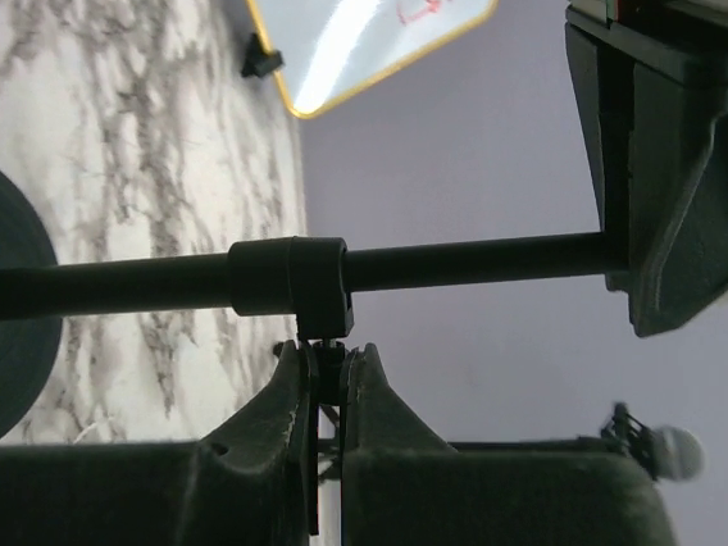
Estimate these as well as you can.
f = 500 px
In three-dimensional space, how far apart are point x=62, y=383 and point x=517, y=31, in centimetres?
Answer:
60.8
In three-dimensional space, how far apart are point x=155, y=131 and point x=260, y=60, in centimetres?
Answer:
15.9
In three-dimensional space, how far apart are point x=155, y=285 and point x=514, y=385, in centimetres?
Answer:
56.9
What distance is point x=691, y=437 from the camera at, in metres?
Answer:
0.455
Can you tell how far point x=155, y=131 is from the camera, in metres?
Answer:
0.320
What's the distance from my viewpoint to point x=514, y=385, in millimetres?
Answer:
632
